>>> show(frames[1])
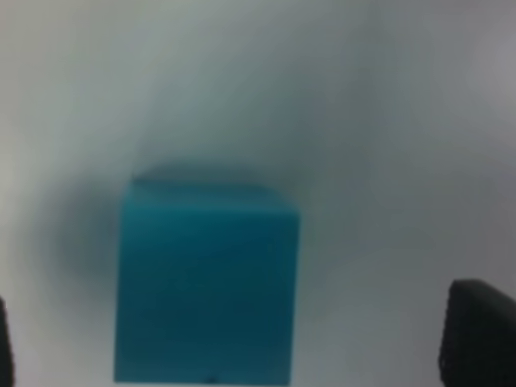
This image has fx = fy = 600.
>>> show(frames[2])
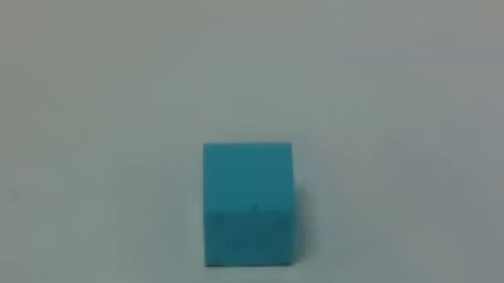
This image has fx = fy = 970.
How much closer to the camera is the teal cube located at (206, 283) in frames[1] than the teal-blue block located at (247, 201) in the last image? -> 0.270 m.
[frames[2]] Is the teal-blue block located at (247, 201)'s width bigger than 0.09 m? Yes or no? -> No.
